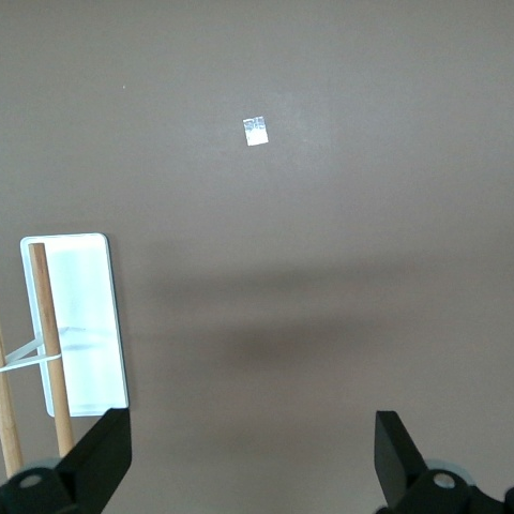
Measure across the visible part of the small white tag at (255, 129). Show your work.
Real size ~ 3.0 cm
Opposite edges: (253, 118), (258, 144)
Apparent size = sqrt((258 - 253)**2 + (144 - 118)**2) = 26 px
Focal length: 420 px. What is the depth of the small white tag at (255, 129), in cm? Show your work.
Depth = focal length * real size / apparent size = 420 * 3.0 / 26 = 48.5 cm
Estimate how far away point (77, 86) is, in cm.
48.1
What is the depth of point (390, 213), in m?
0.501
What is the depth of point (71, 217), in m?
0.506
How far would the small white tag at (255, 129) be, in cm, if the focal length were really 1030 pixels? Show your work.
Depth = focal length * real size / apparent size = 1030 * 3.0 / 26 = 118.8 cm
